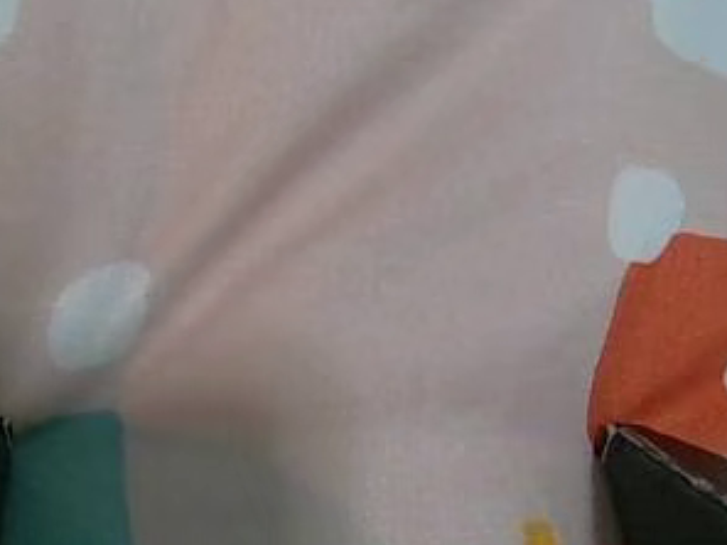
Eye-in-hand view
Depth estimate for the spot at pixel (568, 175), please. Answer in inches. Format: JSON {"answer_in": 4.6}
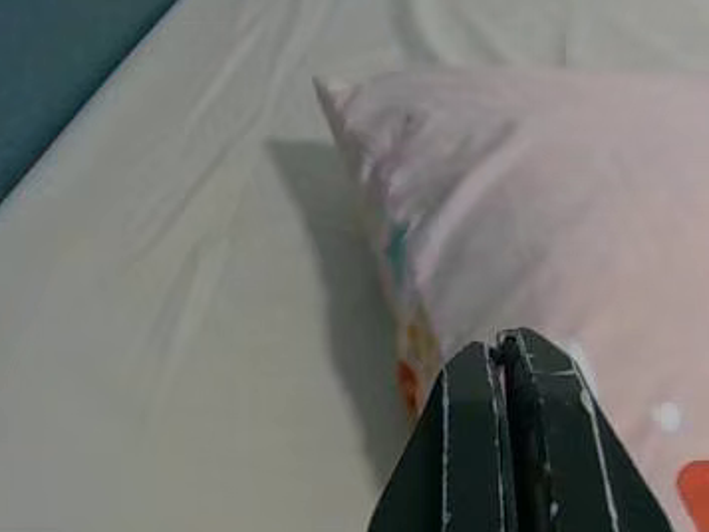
Depth estimate for the spot at pixel (98, 320), please. Answer in inches. Format: JSON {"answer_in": 19.6}
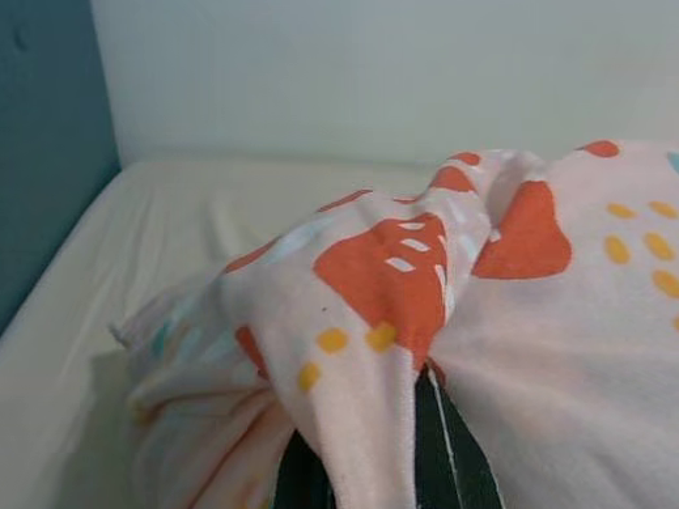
Depth estimate for the spot at pixel (315, 380), please. Answer in inches. Format: JSON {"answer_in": 2.9}
